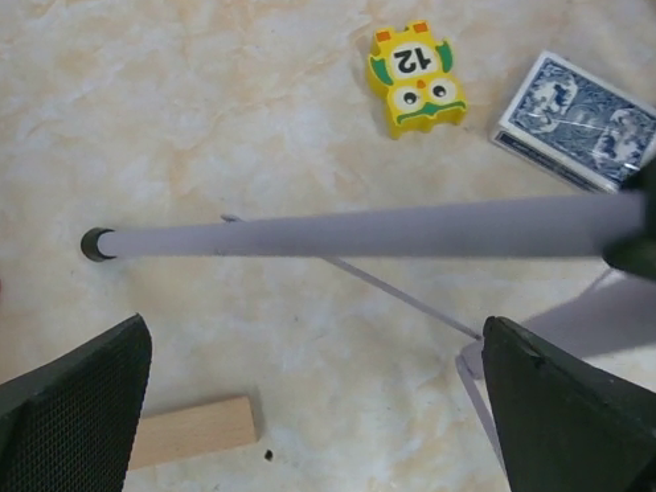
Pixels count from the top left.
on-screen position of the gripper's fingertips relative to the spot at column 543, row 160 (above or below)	Below
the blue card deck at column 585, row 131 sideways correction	Right by 163 mm
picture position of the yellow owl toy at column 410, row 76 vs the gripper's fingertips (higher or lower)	Higher
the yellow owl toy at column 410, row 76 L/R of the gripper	Right
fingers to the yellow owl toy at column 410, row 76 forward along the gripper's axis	234 mm
